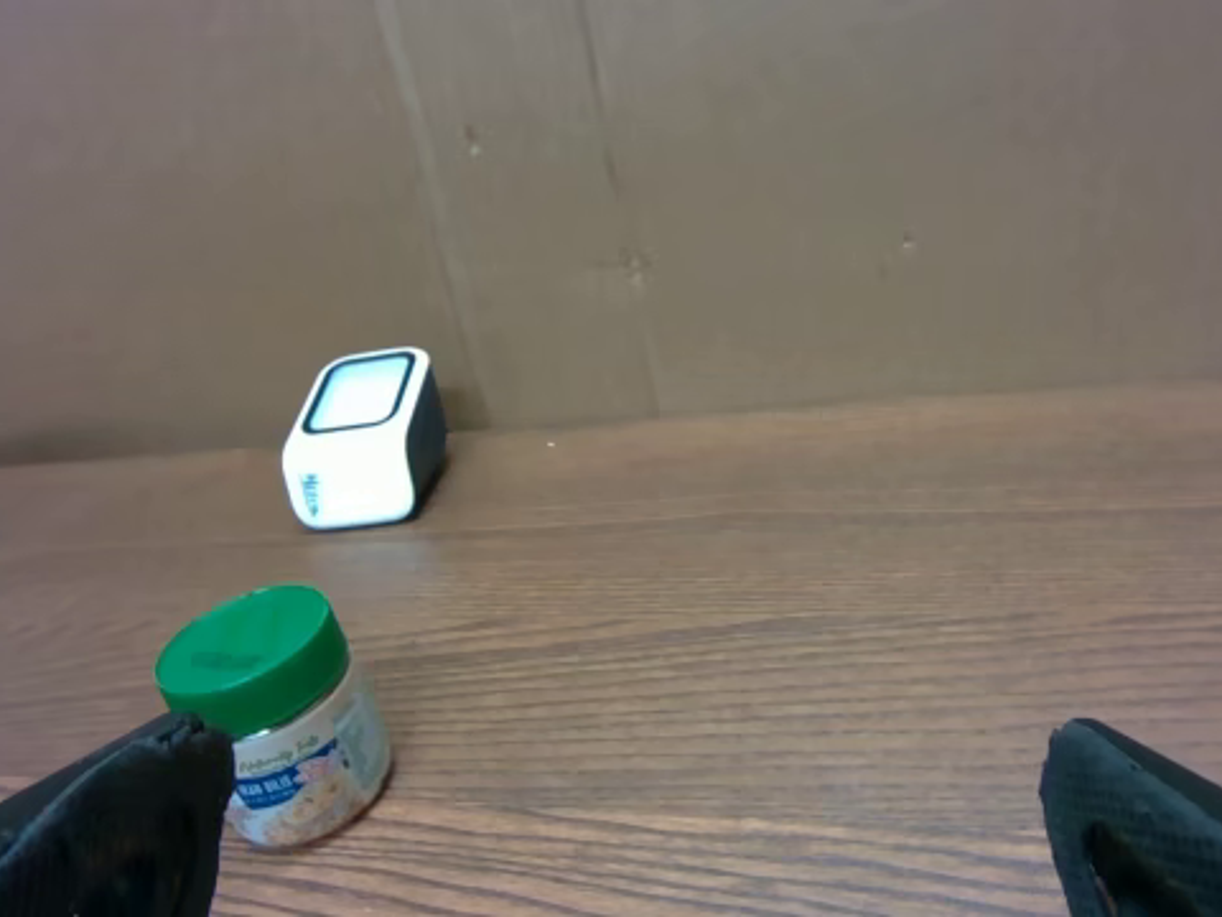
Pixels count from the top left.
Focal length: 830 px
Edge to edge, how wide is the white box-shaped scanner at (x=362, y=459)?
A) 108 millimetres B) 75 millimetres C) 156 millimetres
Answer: A)
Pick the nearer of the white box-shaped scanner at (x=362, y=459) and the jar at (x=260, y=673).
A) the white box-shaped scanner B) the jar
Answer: B)
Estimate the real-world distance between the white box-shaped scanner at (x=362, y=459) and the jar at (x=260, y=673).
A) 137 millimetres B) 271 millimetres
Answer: B)
